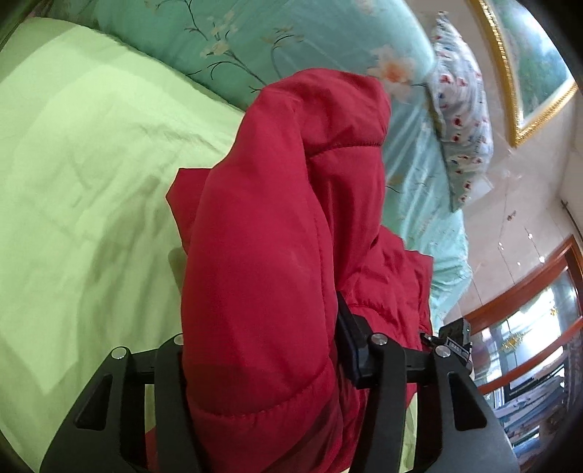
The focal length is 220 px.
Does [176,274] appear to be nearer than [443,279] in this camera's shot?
Yes

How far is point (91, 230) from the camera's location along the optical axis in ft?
0.413

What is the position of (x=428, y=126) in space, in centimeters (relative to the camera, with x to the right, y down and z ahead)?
(31.6, -24.0, 36.1)

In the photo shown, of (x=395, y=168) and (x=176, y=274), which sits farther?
(x=395, y=168)

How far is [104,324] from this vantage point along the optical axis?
0.365ft

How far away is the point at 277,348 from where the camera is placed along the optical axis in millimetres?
60

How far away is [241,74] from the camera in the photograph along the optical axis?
0.840 ft

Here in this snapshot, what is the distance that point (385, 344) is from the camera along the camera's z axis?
0.225ft

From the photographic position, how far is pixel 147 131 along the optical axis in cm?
18.2

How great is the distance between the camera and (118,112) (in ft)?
0.520

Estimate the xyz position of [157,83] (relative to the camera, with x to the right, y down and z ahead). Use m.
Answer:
(-0.157, -0.197, 0.203)

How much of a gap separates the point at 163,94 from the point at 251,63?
0.128 metres

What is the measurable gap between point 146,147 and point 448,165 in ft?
2.346

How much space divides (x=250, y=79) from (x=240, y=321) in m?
0.326

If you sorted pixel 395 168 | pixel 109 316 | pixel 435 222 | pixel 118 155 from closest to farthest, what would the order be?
pixel 109 316 < pixel 118 155 < pixel 395 168 < pixel 435 222

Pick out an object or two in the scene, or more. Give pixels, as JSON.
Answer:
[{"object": "teal floral quilt", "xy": [226, 40]}, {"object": "red quilted puffer jacket", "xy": [269, 262]}, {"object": "light green bedsheet", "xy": [80, 182]}]

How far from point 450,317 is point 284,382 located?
1.763 meters

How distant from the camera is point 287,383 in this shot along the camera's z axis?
0.191 feet
